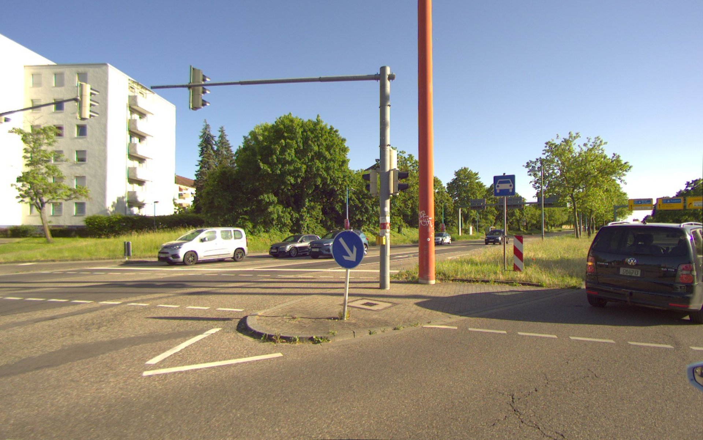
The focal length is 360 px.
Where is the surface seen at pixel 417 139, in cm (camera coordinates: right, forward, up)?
(174, 986, 217)

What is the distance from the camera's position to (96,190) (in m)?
39.6

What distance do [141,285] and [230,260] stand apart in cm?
945

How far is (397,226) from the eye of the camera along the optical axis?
56.9 metres

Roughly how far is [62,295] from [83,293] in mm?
413

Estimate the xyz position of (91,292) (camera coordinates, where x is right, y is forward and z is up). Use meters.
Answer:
(-6.42, 8.80, -1.63)

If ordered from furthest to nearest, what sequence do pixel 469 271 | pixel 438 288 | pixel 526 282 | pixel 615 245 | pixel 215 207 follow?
pixel 215 207 → pixel 469 271 → pixel 526 282 → pixel 438 288 → pixel 615 245

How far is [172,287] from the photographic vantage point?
935 centimetres

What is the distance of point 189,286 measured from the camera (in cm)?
952

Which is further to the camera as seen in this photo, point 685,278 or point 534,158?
point 534,158

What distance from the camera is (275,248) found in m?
22.2

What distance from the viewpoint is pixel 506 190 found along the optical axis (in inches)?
417

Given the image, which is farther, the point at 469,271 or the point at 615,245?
the point at 469,271

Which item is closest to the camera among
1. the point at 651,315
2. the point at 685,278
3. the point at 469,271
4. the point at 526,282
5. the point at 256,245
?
the point at 685,278

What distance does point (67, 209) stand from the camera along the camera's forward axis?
130 feet

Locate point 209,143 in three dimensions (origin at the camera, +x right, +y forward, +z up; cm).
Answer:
(-2623, 6542, 1386)

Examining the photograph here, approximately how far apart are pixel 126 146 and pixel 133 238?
18866 mm

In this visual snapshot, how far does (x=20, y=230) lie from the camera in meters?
34.5

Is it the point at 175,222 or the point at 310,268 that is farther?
the point at 175,222

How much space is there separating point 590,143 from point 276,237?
32979 mm

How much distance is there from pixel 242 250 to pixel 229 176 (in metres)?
17.4

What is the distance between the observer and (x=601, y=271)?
6.10m

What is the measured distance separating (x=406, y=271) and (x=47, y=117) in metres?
47.6
